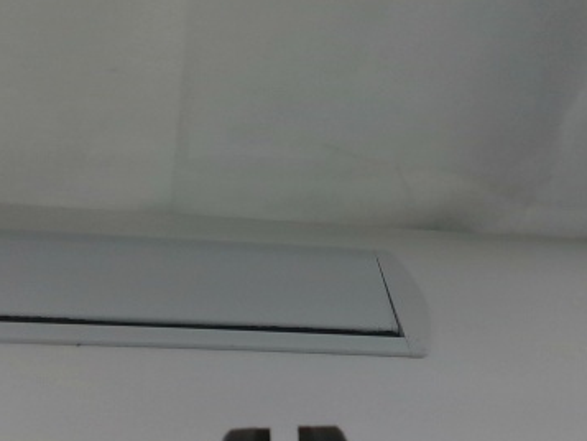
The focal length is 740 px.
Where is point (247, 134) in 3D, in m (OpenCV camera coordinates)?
(-0.033, -0.061, 0.526)

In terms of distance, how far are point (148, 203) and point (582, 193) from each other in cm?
33.1

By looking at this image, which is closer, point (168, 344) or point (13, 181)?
point (168, 344)

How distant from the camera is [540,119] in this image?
1.762 feet

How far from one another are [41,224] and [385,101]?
254 millimetres

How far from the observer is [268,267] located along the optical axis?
49.0 cm

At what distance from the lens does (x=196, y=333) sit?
1.367ft

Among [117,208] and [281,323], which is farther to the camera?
[117,208]

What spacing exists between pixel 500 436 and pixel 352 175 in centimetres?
23.4

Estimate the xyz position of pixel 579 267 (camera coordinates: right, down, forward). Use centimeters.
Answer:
(20.7, 3.4, 54.1)

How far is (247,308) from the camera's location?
44.4cm

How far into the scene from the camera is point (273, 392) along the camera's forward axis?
0.382 meters

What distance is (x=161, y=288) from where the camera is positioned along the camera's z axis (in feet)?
1.490

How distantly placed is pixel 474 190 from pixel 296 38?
18.2 cm

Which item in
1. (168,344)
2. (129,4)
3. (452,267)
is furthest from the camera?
(452,267)

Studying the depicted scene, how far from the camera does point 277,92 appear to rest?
512 millimetres

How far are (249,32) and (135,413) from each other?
25.6 cm

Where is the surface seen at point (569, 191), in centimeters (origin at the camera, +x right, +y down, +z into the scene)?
(21.2, -2.2, 57.2)

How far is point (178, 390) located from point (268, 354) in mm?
57

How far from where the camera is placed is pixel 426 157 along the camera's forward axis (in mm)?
546

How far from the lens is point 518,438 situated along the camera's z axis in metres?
0.373

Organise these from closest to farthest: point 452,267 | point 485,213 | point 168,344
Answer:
point 168,344, point 452,267, point 485,213

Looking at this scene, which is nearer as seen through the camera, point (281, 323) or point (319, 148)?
point (281, 323)
